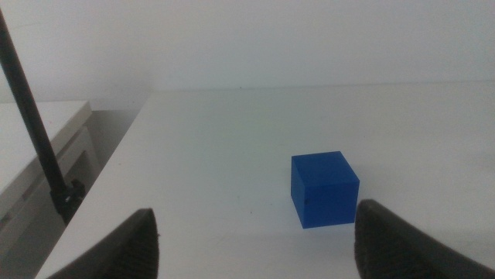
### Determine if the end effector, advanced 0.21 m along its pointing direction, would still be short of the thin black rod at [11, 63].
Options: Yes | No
Yes

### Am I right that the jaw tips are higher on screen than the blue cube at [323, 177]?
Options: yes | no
no

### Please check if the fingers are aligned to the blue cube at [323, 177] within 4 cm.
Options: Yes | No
No

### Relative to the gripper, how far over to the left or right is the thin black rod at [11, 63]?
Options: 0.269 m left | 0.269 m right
0.269 m left

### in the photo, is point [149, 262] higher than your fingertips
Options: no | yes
no

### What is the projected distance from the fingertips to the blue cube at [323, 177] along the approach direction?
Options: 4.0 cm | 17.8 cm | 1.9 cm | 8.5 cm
17.8 cm

